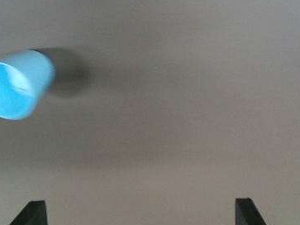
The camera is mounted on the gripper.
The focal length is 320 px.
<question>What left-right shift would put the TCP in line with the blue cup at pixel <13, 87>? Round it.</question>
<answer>19 cm to the left</answer>
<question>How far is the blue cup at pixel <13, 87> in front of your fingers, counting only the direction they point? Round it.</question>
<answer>28 cm</answer>
